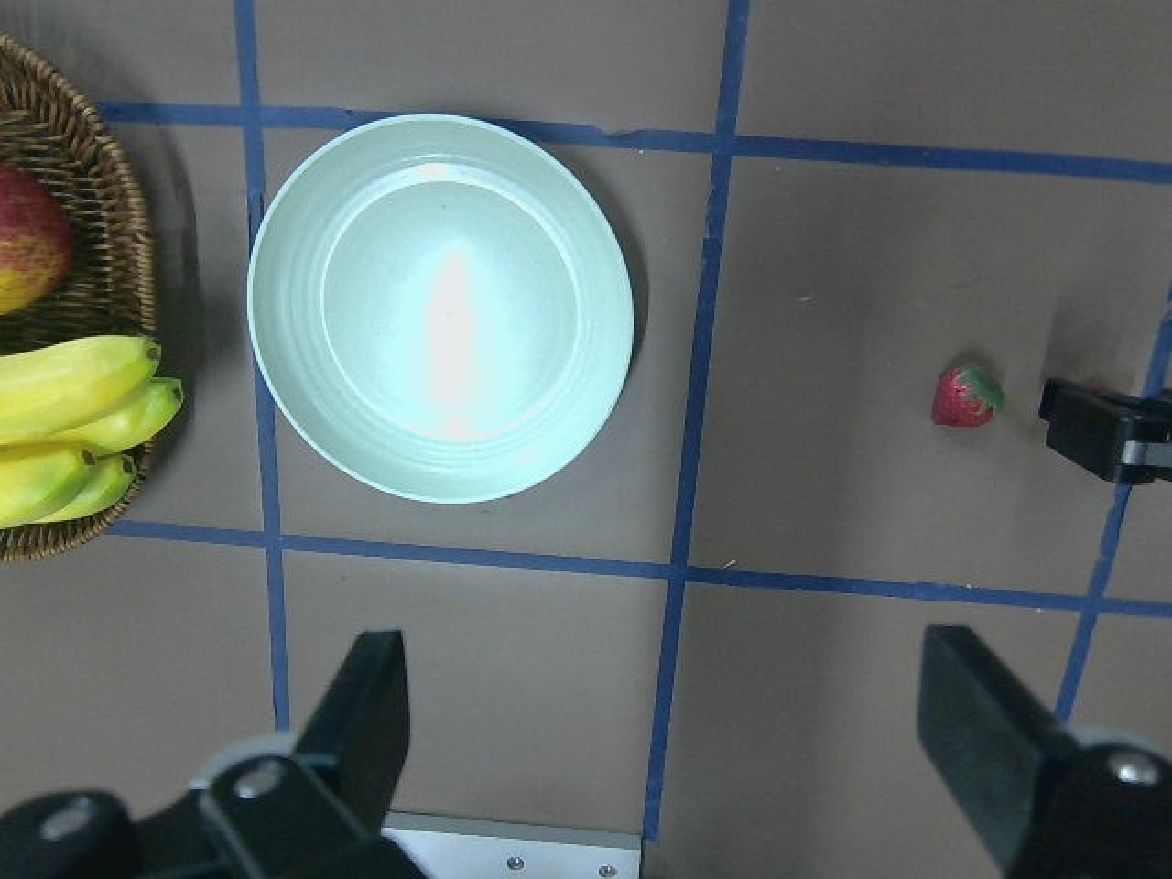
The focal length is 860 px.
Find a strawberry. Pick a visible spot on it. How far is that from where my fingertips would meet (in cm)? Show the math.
Where the fingertips would meet: pixel (662, 644), depth ≈ 15.9 cm
Strawberry: pixel (971, 394), depth ≈ 42.3 cm
Forward = object depth − fingertip depth = 42.3 − 15.9 = 26.4 cm
Right of the fingertips ≈ 17.2 cm
Down from the fingertips ≈ -5.9 cm
Straight-line distance = √(forward² + right² + down²) = √(26.4² + 17.2² + (-5.9)²) = 32.1 cm
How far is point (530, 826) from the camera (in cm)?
55.5
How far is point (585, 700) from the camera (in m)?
0.523
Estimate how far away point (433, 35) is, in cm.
41.1
